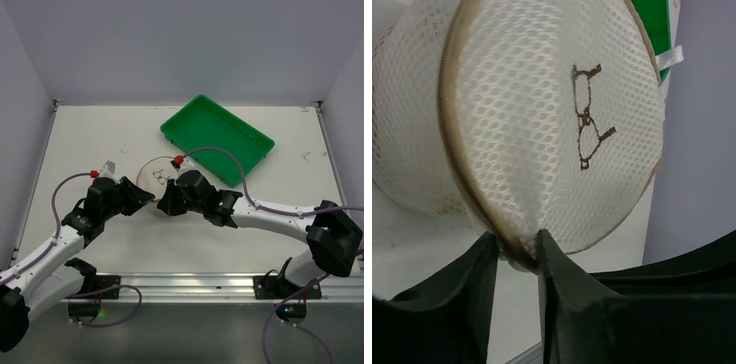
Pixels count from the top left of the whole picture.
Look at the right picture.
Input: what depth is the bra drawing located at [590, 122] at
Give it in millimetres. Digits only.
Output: 151
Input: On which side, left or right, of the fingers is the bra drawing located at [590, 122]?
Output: right
